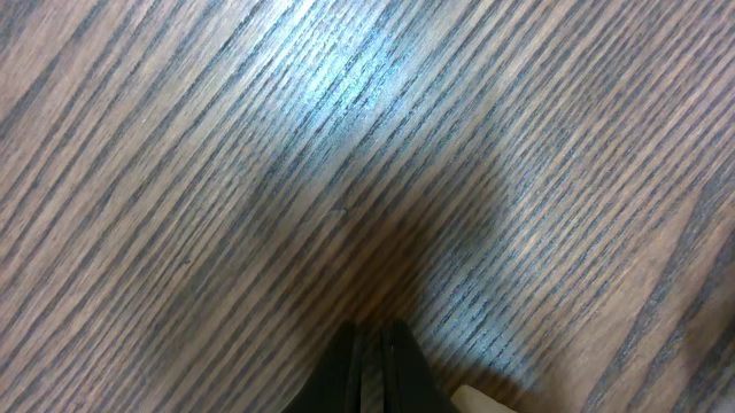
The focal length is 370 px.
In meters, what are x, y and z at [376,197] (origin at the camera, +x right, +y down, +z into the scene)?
(0.002, -0.002, 0.094)

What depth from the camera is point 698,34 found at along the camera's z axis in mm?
90

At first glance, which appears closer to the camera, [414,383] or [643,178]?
[414,383]

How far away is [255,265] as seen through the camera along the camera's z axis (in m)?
0.10

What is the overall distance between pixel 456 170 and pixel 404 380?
0.168 ft

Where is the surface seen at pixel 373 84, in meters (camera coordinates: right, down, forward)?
(0.001, -0.030, 0.092)

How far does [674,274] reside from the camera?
96 mm

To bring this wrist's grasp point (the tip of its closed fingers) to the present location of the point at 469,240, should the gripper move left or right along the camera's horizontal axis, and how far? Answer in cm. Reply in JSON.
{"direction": "right", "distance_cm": 2.6}

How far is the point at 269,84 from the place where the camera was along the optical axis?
0.09 metres

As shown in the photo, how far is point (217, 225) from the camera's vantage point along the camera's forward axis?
95 mm

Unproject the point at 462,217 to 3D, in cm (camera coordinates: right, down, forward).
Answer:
(2.3, 0.3, 9.5)

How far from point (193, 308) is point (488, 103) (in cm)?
9.2

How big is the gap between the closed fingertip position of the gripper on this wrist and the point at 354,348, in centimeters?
1.0

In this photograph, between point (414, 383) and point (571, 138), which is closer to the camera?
point (414, 383)

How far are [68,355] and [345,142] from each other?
94 millimetres

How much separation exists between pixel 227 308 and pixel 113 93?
0.06 m

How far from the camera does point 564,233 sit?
9.5cm

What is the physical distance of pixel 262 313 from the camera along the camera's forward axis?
0.10 metres

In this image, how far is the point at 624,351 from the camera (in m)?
0.10

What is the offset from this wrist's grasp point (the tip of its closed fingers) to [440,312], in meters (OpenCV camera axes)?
(0.019, -0.006, 0.002)

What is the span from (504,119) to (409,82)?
0.03m

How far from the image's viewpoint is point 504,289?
97 millimetres

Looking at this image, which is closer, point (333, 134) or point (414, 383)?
point (414, 383)
